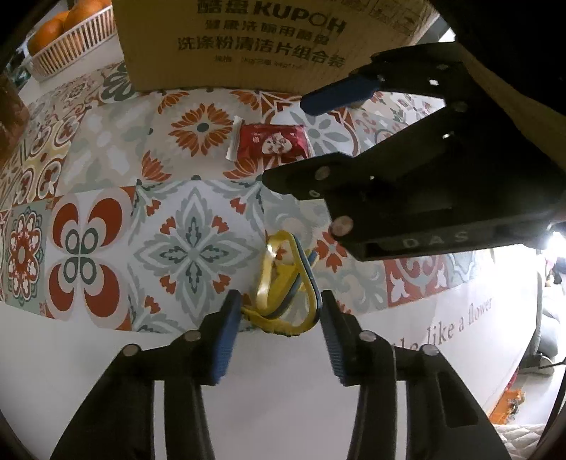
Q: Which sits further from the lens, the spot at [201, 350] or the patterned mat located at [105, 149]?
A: patterned mat located at [105, 149]
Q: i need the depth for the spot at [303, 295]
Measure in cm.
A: 13.9
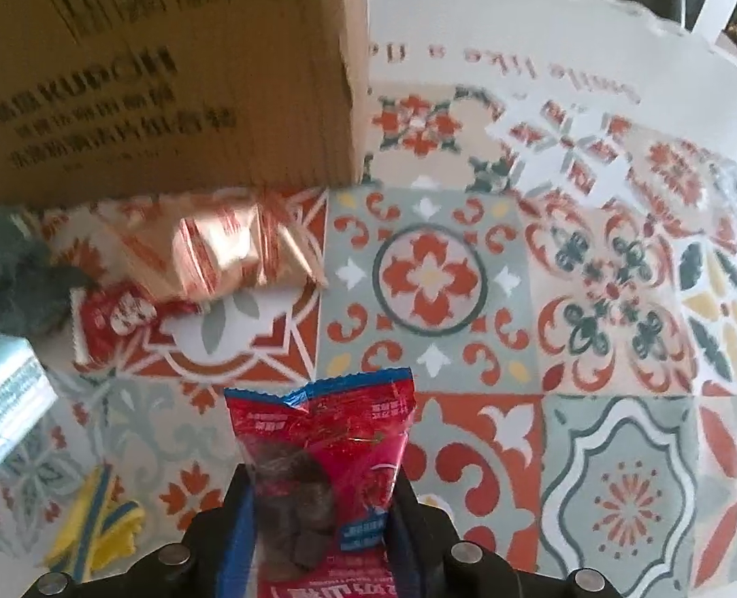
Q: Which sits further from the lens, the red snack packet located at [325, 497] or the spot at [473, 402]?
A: spot at [473, 402]
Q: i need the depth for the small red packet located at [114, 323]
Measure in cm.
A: 15.7
